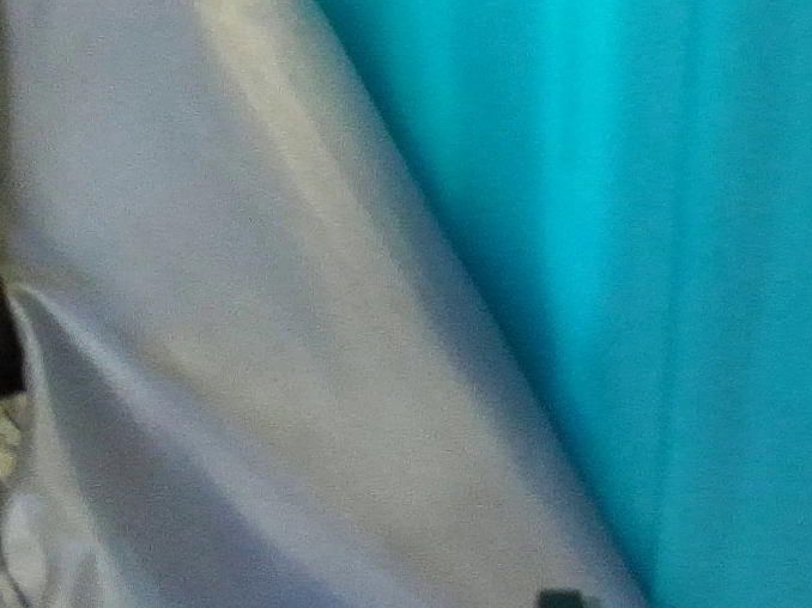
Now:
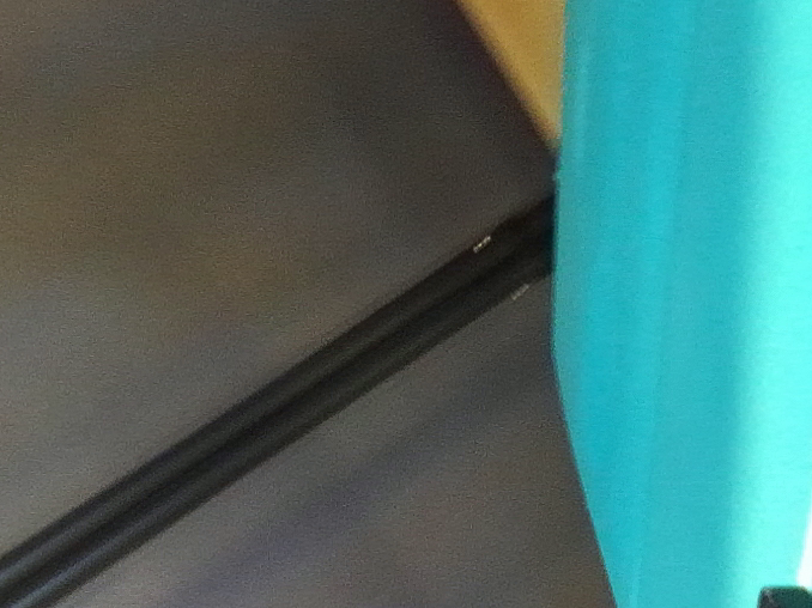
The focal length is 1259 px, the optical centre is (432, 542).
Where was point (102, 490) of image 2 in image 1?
out of view
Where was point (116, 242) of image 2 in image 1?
out of view
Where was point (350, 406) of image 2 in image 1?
out of view
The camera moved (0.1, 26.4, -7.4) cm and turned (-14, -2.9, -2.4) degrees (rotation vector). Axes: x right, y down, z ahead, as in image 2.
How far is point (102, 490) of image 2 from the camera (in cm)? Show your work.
Same point in image 1: out of view, so can't triangulate
Depth ~ 77.8 cm
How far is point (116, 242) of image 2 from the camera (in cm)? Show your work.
Same point in image 1: out of view, so can't triangulate
Depth ~ 79.4 cm
